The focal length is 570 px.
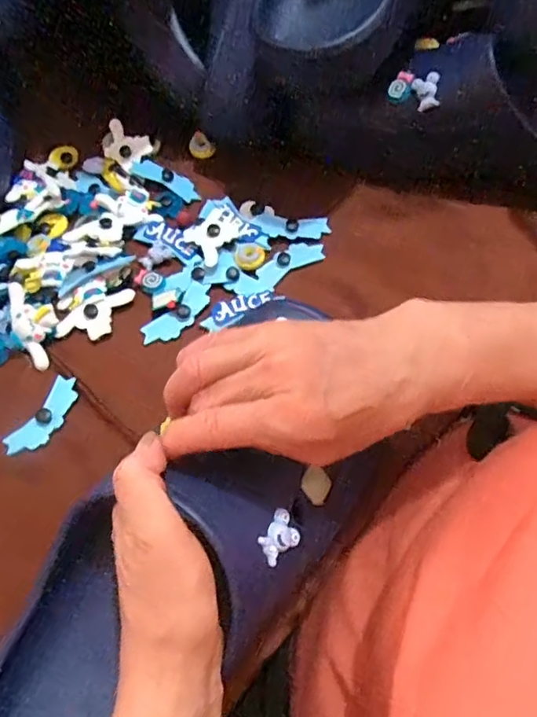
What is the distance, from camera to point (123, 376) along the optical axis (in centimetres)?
41.0

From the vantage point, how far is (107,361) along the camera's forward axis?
415 mm

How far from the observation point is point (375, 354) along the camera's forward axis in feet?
0.868

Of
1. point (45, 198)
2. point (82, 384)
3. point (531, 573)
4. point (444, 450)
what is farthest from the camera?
point (45, 198)

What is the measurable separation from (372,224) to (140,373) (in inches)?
9.19

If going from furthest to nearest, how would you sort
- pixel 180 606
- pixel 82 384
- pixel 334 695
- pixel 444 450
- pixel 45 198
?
pixel 45 198
pixel 82 384
pixel 444 450
pixel 334 695
pixel 180 606

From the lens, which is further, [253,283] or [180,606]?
[253,283]

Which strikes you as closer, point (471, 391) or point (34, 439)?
point (471, 391)

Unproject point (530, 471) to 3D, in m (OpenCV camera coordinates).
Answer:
(0.124, 0.053, 0.269)

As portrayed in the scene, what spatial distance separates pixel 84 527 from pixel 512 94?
0.461 meters

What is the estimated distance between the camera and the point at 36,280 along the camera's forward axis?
434 millimetres

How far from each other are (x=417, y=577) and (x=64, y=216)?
38.4 centimetres

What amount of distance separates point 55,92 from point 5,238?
14.2 centimetres

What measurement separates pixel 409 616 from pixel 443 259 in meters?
0.320

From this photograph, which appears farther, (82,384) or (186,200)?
(186,200)

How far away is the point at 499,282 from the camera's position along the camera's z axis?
1.590ft

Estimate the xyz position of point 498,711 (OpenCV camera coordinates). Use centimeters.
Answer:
(7.4, 11.4, 18.4)

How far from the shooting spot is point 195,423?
260 mm

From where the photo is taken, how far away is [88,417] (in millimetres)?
396

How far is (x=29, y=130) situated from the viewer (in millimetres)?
489

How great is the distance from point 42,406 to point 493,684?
322 mm

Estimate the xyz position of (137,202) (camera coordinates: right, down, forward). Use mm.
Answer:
(-108, -129, 470)

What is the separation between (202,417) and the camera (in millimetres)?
259
